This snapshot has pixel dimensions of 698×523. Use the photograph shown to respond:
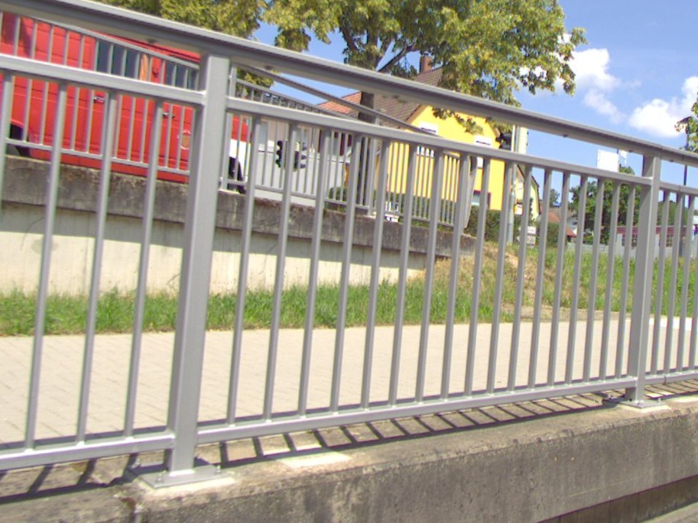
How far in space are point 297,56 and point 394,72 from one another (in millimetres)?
399

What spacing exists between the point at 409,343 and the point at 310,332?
0.91 metres

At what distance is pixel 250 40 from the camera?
2317 mm

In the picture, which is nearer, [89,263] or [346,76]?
[346,76]

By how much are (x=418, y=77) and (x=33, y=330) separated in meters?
3.90

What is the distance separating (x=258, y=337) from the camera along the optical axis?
5.89 meters

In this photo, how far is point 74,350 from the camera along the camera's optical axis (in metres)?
4.89

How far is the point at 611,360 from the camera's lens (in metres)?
5.30

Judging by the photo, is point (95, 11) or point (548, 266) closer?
point (95, 11)

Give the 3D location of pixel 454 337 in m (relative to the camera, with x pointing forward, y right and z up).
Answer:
(6.62, 0.94, -0.64)

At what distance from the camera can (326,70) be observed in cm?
254

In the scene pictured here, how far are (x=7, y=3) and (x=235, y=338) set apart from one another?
12.5 ft

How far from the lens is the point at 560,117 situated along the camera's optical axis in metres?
3.18

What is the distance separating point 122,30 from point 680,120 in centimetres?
2265

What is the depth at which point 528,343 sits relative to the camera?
6451 mm

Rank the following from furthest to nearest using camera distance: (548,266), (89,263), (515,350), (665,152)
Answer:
(89,263)
(515,350)
(665,152)
(548,266)

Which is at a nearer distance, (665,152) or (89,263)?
(665,152)

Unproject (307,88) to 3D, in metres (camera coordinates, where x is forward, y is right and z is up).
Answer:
(8.44, -0.44, 1.85)

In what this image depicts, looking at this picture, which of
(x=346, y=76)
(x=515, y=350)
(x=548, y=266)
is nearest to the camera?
(x=346, y=76)

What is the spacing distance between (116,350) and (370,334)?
2.26m

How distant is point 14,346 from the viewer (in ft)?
16.3

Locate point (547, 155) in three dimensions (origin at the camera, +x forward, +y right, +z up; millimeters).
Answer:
(3253, 868, 448)

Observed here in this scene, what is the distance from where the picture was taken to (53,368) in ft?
14.2
